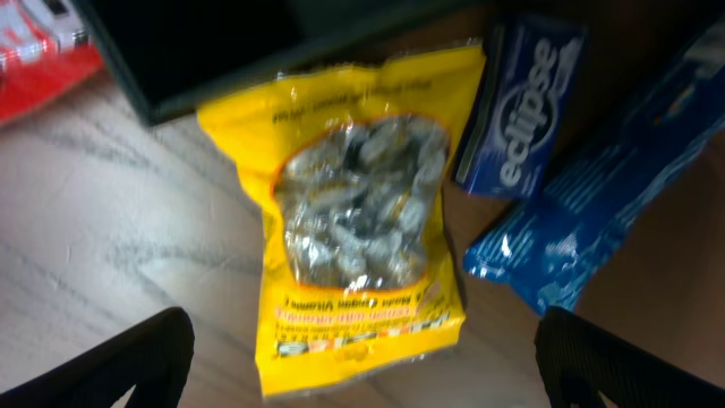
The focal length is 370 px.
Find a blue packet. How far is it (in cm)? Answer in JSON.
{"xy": [535, 43], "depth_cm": 14.8}
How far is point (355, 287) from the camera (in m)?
0.159
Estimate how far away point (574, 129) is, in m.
0.189
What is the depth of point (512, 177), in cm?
16.7
